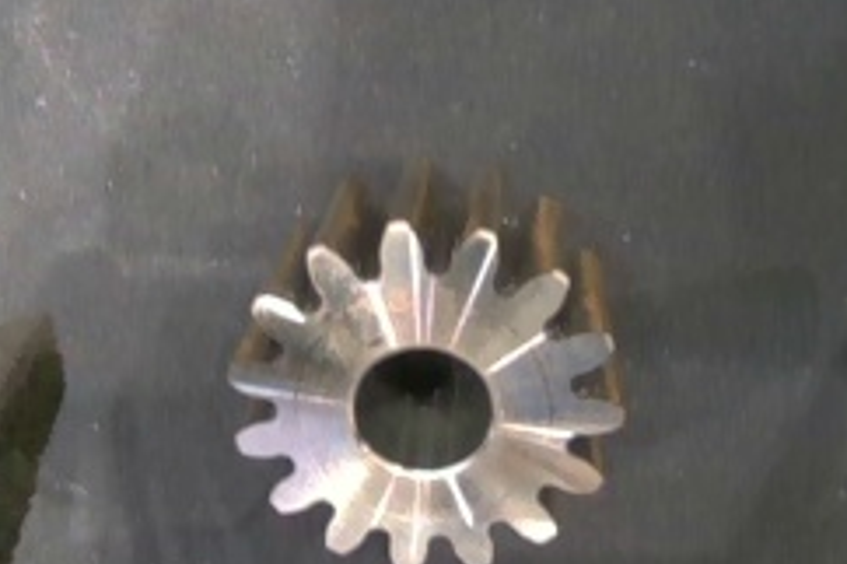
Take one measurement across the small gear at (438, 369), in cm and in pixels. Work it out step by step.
Physical size ≈ 3.7 cm
Edges: (253, 397), (610, 344)
Size in pixels = √((610 - 253)² + (397 - 344)²) = 361 px
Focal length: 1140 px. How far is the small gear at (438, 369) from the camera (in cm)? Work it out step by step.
Distance = focal length × physical size / size in pixels = 1140 × 3.7 / 361 = 11.7 cm
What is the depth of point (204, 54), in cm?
13.1
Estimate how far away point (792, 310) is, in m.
0.139
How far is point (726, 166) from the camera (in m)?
0.132
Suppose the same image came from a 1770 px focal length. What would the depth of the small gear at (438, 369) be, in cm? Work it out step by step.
Distance = focal length × physical size / size in pixels = 1770 × 3.7 / 361 = 18.1 cm
